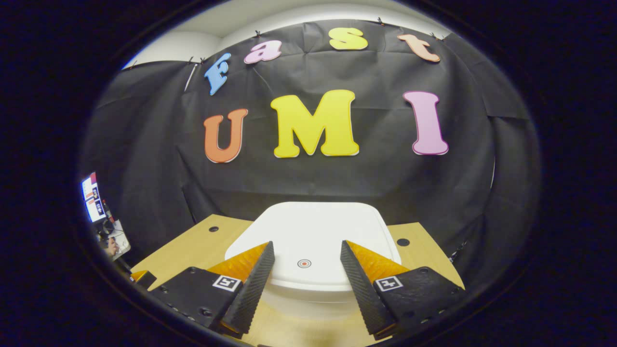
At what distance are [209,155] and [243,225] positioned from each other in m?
0.456

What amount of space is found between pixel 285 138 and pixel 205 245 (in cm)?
63.8

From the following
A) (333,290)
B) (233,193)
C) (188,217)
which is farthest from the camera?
(188,217)

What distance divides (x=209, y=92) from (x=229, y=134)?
1.341ft

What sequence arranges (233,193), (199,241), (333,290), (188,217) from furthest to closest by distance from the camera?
1. (188,217)
2. (233,193)
3. (199,241)
4. (333,290)

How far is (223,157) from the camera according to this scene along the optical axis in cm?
68.4

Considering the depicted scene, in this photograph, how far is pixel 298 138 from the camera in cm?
59.7

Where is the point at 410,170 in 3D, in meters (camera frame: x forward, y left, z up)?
(0.501, -0.387, 0.032)

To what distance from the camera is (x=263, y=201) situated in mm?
693

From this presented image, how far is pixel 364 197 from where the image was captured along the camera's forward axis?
58.0 cm

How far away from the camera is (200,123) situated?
26.74 inches

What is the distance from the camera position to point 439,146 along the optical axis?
0.424m

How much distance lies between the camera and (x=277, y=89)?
0.568 m

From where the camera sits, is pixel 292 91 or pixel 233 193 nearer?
pixel 292 91

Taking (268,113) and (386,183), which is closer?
(386,183)

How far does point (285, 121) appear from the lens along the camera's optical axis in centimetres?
59.1

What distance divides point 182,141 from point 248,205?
2.147 ft

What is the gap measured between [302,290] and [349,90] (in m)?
0.660

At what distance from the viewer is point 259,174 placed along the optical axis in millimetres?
669

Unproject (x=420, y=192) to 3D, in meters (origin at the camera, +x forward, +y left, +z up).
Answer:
(0.517, -0.457, -0.068)

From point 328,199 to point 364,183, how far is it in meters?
0.163

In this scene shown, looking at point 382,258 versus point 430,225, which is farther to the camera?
point 430,225

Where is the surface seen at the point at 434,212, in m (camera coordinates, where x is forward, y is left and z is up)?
(0.522, -0.574, -0.179)
